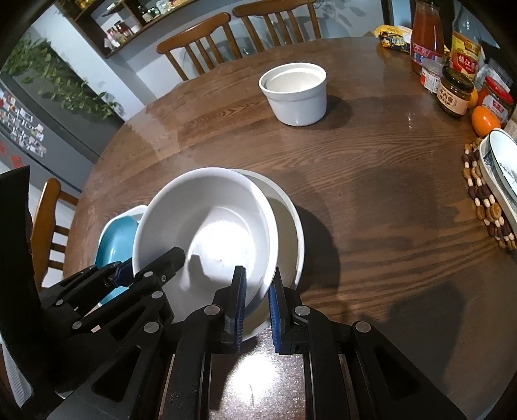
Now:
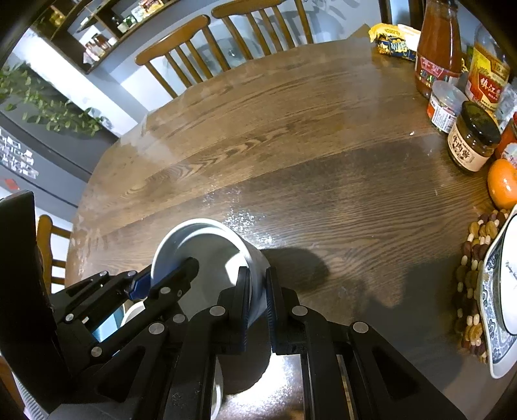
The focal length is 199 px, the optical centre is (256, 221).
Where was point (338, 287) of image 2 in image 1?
[374, 175]
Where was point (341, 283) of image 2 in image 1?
[375, 172]
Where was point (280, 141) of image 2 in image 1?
hidden
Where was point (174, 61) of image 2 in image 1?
[193, 53]
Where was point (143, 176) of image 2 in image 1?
[179, 125]
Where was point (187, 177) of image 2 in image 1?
[230, 117]
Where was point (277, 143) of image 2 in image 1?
hidden
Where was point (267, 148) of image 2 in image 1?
hidden
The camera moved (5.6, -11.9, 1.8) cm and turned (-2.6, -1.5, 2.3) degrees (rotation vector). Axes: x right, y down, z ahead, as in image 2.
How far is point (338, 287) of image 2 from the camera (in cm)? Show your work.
Match in image 1: (374, 175)
Lens distortion: too large to triangulate
Depth by eye: about 15.7 cm
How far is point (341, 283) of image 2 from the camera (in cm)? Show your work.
Match in image 1: (375, 172)
Lens distortion: too large to triangulate
Depth by eye: about 15.8 cm
